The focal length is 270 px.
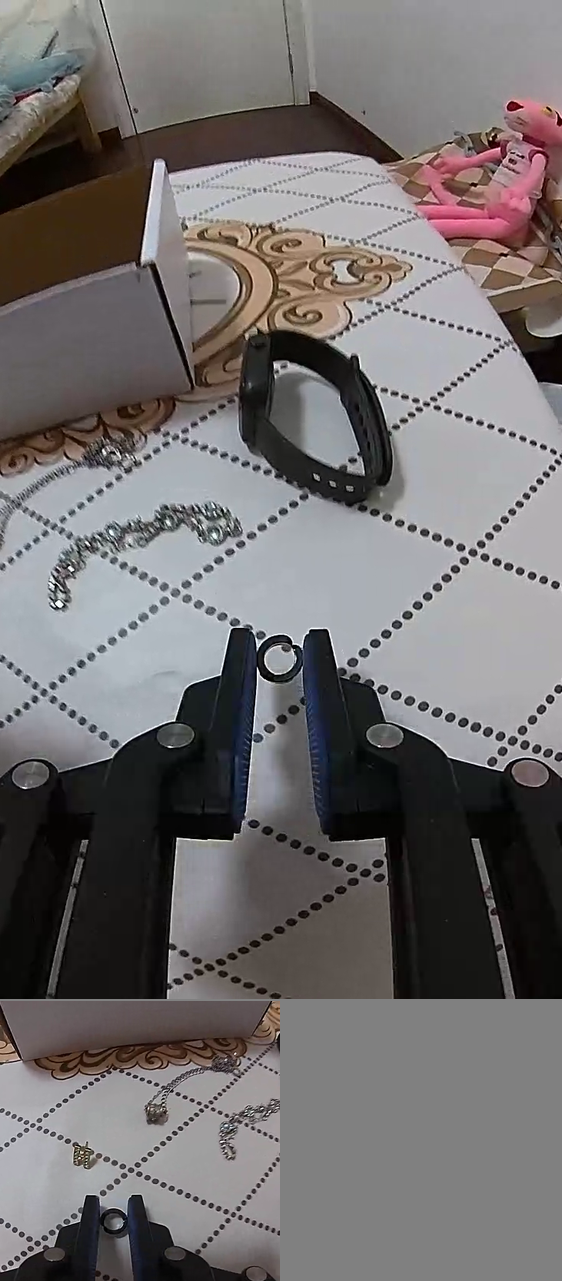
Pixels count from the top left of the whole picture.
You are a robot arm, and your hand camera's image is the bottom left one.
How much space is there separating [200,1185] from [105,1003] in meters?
0.11

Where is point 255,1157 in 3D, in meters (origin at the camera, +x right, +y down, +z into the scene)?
(0.071, 0.010, 0.153)

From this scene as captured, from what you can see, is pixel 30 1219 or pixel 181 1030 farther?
pixel 181 1030

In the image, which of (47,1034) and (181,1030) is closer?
(47,1034)

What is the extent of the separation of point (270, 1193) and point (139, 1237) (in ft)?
0.32

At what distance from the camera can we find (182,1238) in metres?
0.13

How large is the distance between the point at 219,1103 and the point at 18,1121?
12.5 centimetres

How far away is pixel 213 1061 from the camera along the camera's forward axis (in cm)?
17.5

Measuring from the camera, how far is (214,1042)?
0.18 metres

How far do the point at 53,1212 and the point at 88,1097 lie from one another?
7.0 centimetres

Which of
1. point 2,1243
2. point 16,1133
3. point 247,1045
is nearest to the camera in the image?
point 2,1243

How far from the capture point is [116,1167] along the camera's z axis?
0.466ft

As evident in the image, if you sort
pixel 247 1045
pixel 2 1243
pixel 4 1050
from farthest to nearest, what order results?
pixel 247 1045 > pixel 4 1050 > pixel 2 1243

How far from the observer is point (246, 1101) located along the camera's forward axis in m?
0.17

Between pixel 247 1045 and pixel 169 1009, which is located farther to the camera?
pixel 247 1045

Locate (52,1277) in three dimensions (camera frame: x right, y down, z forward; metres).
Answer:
(-0.024, 0.039, 0.065)

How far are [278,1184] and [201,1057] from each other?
0.329ft

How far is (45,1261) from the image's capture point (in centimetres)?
6.8

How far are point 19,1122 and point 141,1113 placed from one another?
0.240 ft

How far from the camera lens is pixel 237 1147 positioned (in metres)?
0.15

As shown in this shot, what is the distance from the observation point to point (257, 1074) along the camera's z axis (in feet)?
0.58

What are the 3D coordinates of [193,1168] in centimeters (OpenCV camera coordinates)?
(3.0, 1.6, 14.6)

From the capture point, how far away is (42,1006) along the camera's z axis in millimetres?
123
